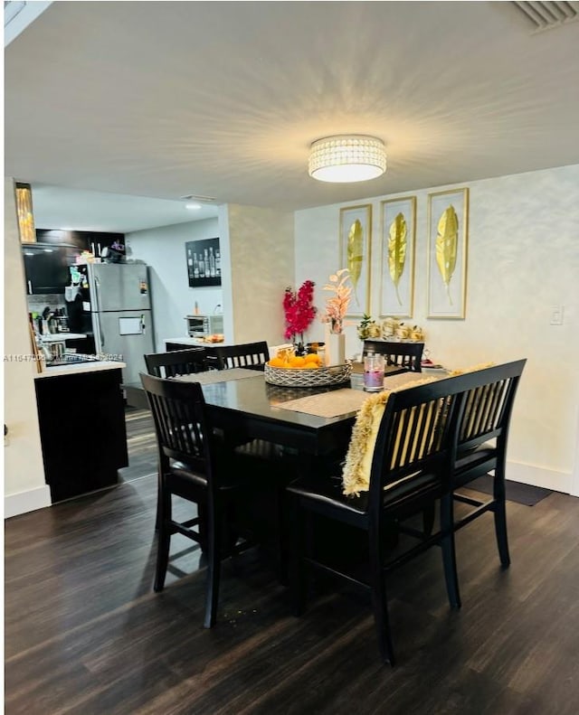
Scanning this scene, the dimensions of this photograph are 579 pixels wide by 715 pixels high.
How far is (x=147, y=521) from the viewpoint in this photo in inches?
118

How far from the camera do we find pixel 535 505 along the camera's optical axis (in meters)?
3.13

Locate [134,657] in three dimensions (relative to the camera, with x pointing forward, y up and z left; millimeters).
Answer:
(1865, -1121, 579)

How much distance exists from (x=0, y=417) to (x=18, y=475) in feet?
7.65

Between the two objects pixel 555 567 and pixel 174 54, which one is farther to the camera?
pixel 555 567

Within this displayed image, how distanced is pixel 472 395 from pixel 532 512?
4.50ft

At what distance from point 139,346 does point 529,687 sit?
589 cm

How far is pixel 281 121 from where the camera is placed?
2170mm

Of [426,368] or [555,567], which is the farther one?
[426,368]

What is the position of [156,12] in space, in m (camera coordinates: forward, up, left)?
(1.33, 0.92, 0.35)

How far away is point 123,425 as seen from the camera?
361 cm

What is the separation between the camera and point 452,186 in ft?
11.9

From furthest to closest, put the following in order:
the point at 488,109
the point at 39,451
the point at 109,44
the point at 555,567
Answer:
the point at 39,451 → the point at 555,567 → the point at 488,109 → the point at 109,44

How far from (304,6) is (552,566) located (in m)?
2.57

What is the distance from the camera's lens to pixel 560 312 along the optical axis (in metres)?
3.22

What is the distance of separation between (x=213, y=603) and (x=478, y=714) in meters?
1.02

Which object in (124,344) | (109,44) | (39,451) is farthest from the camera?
(124,344)

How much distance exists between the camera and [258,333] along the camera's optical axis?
4.55 m

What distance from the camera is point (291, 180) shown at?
3346mm

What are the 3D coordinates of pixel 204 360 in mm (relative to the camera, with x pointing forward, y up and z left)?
(3305, -18, 559)

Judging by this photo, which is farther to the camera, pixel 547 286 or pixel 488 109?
pixel 547 286

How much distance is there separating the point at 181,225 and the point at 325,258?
264cm

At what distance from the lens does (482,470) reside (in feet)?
7.77
